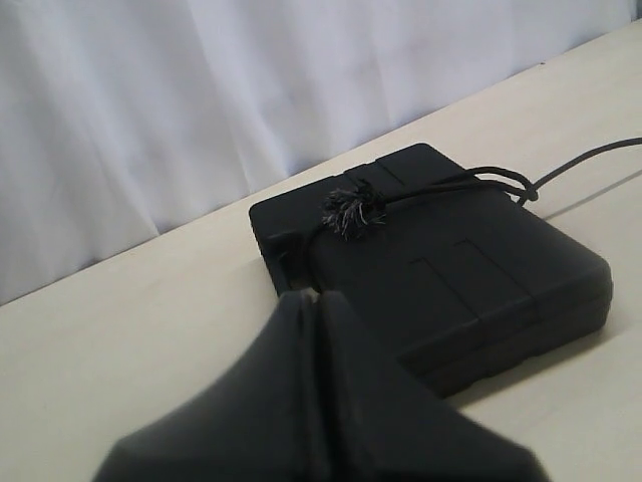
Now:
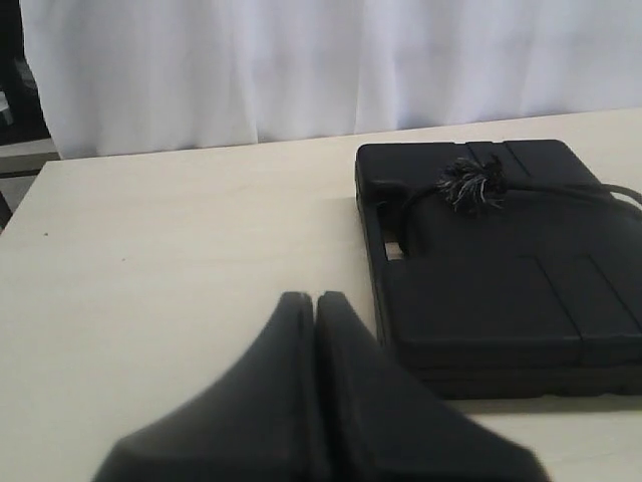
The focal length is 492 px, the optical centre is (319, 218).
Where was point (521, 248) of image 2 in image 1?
[411, 254]
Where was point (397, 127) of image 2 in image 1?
[288, 174]
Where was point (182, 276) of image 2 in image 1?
[108, 400]
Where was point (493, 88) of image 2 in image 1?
[359, 112]
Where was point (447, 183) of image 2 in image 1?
[330, 217]
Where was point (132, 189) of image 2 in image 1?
[40, 327]
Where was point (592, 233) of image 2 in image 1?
[468, 218]
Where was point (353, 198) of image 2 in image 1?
[260, 258]
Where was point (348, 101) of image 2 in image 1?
[232, 167]
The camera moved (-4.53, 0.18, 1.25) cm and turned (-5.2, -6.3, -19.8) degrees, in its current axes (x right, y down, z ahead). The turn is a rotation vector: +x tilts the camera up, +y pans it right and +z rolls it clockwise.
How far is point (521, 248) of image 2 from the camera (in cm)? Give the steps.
Match in image 1: (411, 254)
Lens distortion: small
Without the rotation = (411, 254) rotated by (5.2, 6.3, 19.8) degrees = (456, 249)
Disparity in x = 456 - 521 = -65 px
Pixels from centre = 456 - 319 = 137 px
Depth = (focal length * move right - pixels from centre * move ahead) / disparity = (492 * (-4.53) - 137 * 1.25) / (-65) = (-2228.76 - 171.25) / (-65) = -2400.01 / (-65) = 36.9 cm
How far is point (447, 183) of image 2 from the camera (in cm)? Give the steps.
Match in image 1: (330, 217)
Lens distortion: small
Without the rotation = (330, 217) rotated by (5.2, 6.3, 19.8) degrees = (391, 186)
Disparity in x = 391 - 447 = -56 px
Pixels from centre = 391 - 319 = 72 px
Depth = (focal length * move right - pixels from centre * move ahead) / disparity = (492 * (-4.53) - 72 * 1.25) / (-56) = (-2228.76 - 90) / (-56) = -2318.76 / (-56) = 41.4 cm
